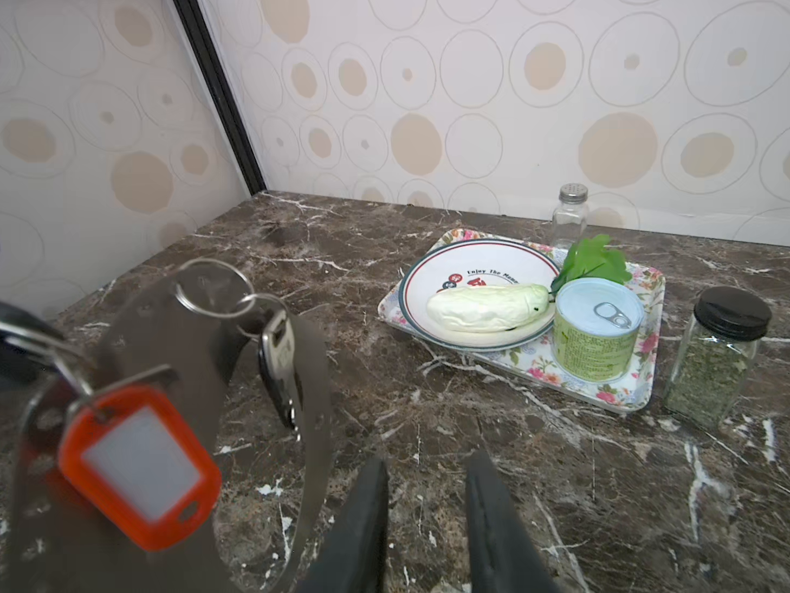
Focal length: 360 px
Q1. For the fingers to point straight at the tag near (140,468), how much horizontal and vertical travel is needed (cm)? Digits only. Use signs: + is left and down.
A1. +6.8, -1.1

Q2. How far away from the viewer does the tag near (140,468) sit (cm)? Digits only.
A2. 8.5

